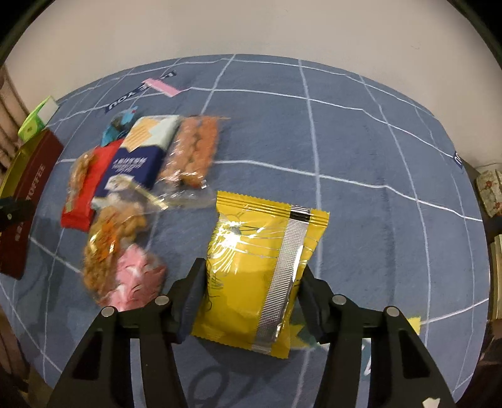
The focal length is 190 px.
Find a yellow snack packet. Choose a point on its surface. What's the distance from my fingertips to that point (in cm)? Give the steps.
Where the fingertips would meet: at (251, 266), depth ≈ 12.9 cm
Yellow snack packet: at (264, 243), depth ≈ 10.8 cm
Ahead = object depth - fingertip depth = 10.8 - 12.9 = -2.1 cm
Right of the fingertips ≈ 0.7 cm
Down from the fingertips ≈ -2.0 cm
Distance = √(ahead² + right² + down²) = √((-2.1)² + 0.7² + (-2.0)²) = 3.0 cm
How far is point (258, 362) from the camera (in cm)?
9.8
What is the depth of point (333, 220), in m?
0.142
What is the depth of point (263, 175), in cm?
15.8
